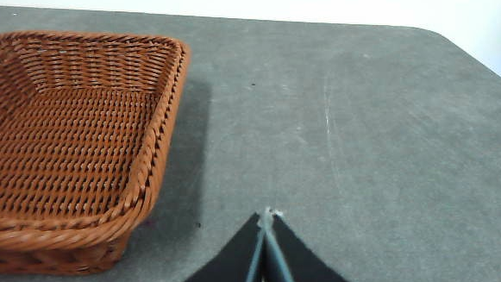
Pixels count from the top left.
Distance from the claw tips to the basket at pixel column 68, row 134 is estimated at 28.1 cm.
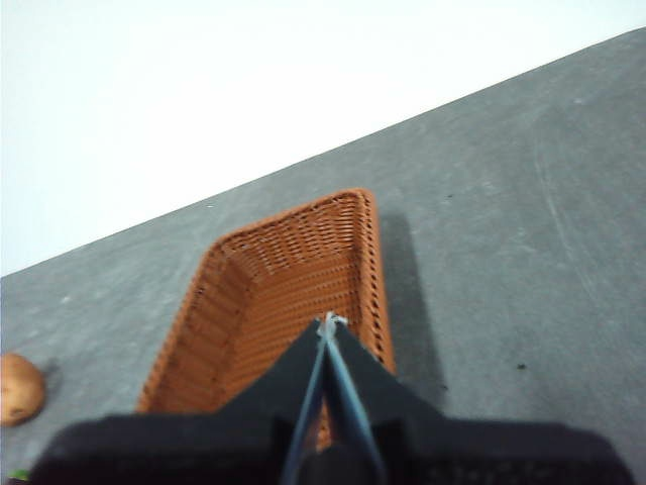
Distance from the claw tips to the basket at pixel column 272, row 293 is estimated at 35.1 cm.
